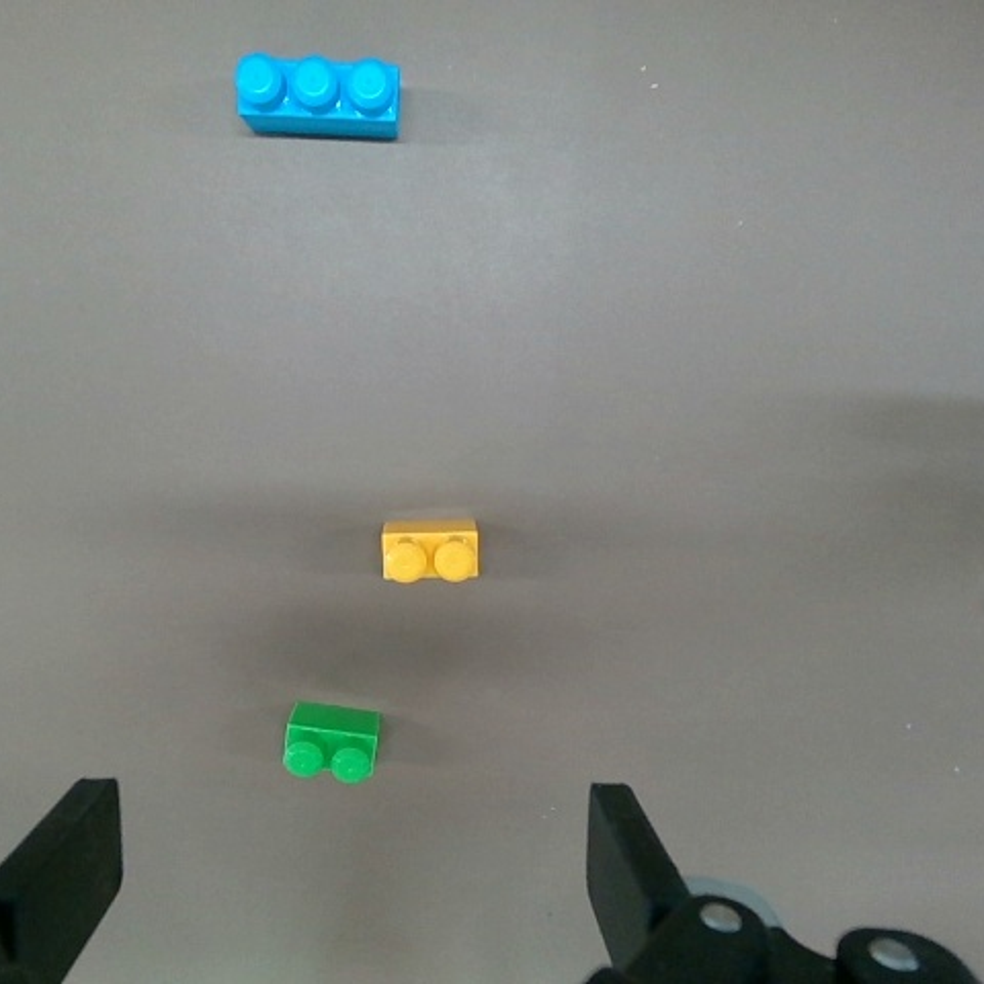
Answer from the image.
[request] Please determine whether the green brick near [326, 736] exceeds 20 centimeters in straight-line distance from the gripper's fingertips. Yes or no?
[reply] yes
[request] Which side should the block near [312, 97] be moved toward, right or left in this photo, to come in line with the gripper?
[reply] right
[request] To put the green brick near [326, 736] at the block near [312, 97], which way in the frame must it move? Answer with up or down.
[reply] up
